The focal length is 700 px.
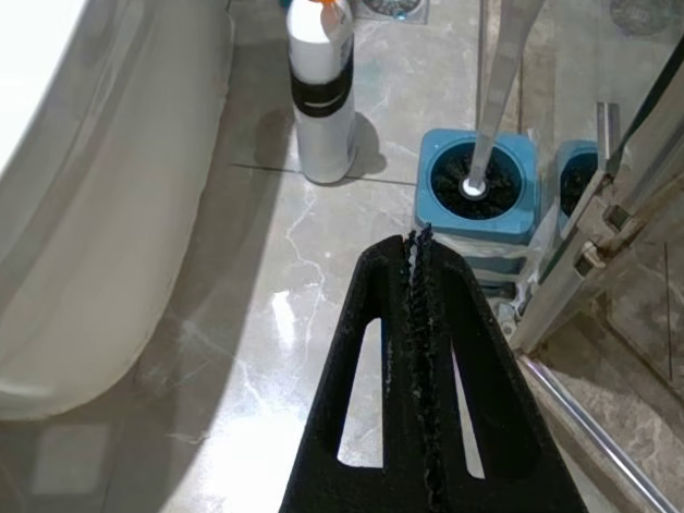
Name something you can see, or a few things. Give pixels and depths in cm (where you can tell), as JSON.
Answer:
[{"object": "orange-capped cleaner bottle", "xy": [322, 76], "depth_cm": 64.9}, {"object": "brush", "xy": [511, 44]}]

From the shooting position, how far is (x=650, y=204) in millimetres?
404

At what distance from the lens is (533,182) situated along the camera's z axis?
607 millimetres

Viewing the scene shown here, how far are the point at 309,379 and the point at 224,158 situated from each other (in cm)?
28.6

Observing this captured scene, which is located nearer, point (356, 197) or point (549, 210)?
point (549, 210)

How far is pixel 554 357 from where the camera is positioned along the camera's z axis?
66.6 cm

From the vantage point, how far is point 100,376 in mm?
664

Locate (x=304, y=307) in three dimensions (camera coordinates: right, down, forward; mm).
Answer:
(-40, 55, 741)

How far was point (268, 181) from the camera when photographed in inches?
31.78

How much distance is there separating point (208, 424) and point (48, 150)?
37.2 cm

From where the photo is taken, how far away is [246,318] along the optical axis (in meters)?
0.738

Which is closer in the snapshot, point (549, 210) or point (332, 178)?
point (549, 210)

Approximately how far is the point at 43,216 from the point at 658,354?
1.872 feet

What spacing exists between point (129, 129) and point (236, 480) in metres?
0.345

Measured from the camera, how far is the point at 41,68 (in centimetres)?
38.3

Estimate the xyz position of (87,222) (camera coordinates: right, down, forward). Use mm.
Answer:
(-185, -24, 511)

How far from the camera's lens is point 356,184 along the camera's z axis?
0.805 m
